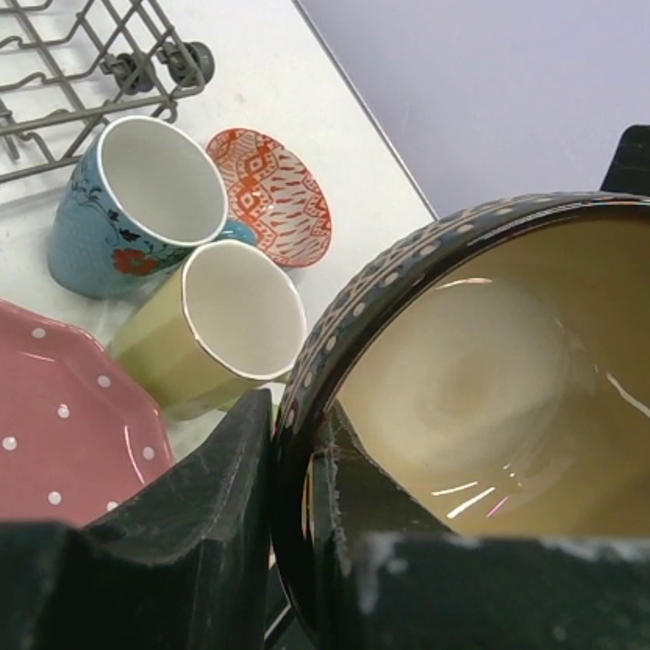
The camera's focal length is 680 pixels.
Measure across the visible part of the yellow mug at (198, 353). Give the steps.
Physical span ≈ 10.1 cm
Edge pixels: (154, 398), (281, 271)
Apparent span = √((281 − 154)² + (398 − 271)²) = 180 px
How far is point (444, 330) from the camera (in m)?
0.17
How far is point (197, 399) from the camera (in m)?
0.37
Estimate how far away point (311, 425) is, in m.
0.11
